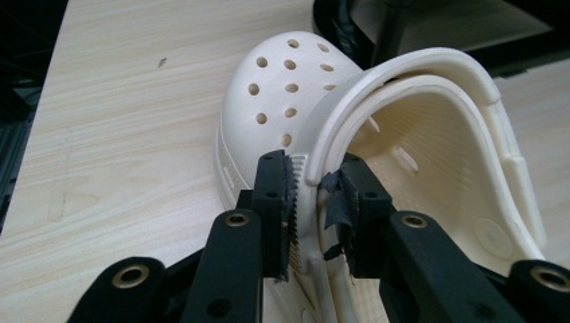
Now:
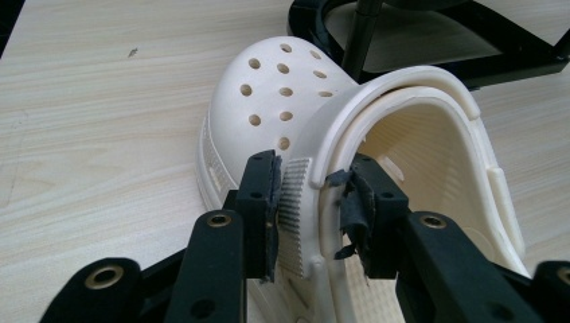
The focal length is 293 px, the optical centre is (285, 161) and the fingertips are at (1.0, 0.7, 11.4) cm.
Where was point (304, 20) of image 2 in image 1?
[328, 13]
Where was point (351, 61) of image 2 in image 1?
[382, 53]
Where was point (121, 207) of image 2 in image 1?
[162, 218]
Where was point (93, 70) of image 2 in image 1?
[127, 83]
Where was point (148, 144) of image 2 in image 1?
[182, 154]
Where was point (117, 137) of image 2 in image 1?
[153, 149]
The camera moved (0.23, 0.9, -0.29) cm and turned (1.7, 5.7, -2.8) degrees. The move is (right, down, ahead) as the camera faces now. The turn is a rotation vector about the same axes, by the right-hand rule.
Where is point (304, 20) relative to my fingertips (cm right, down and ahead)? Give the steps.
Same point in image 1: (328, 13)
Lens distortion: small
Without the rotation = (328, 13) rotated by (-1.7, -5.7, 2.8) degrees = (305, 27)
Disparity in y = 27 - 20 = 7 px, too small to triangulate
Depth by eye ≈ 31.5 cm
Right of the camera ≈ 2.1 cm
Down from the camera ≈ -15.3 cm
From the fingertips = (right, down, depth) - fingertips = (2.1, -15.3, 31.5) - (1.0, 0.7, 11.4) = (1.1, -16.0, 20.1) cm
Would closing now pinch that exact spot? no
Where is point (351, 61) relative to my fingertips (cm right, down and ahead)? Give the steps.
Same point in image 1: (382, 53)
Lens distortion: small, but there's too little parallax to triangulate reliably
Depth by eye ≈ 21.7 cm
Right of the camera = (x - centre x) × depth / focal length = (351 - 285) × 21.7 / 293 = 4.9 cm
Down from the camera = (y - centre y) × depth / focal length = (61 - 161) × 21.7 / 293 = -7.4 cm
From the fingertips = (right, down, depth) - fingertips = (4.9, -7.4, 21.7) - (1.0, 0.7, 11.4) = (3.9, -8.1, 10.3) cm
Would closing now pinch that exact spot? no
